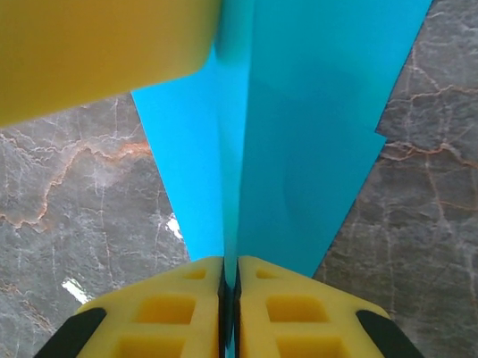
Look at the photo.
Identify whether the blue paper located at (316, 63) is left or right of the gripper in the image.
right
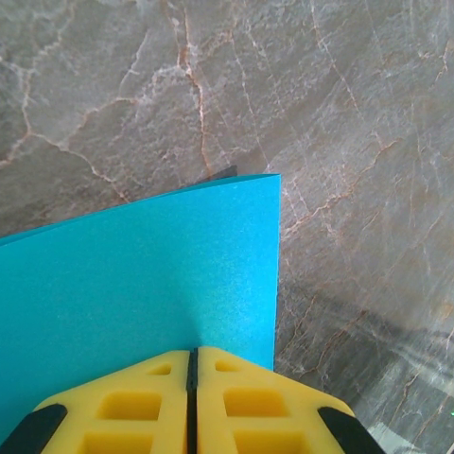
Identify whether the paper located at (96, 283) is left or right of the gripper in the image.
left
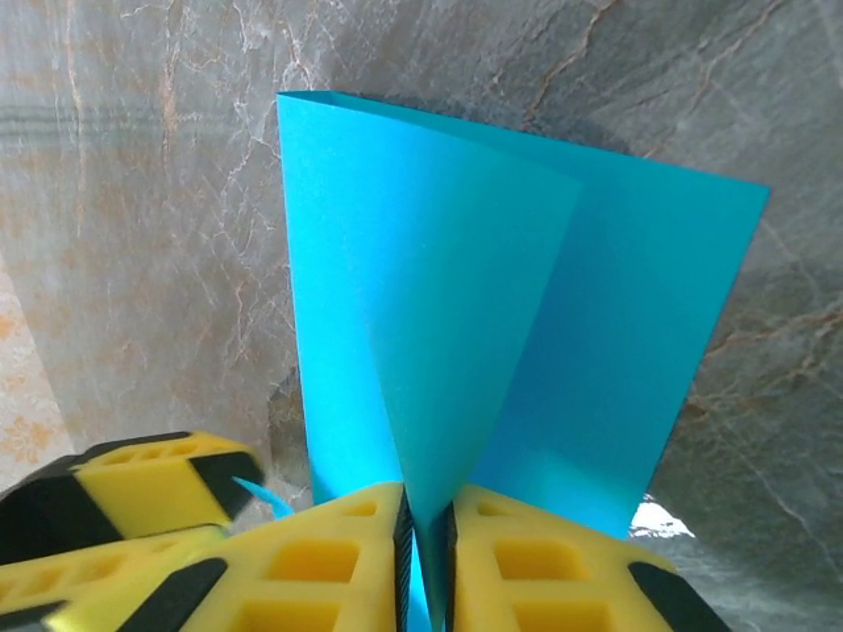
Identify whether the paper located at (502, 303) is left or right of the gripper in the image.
right
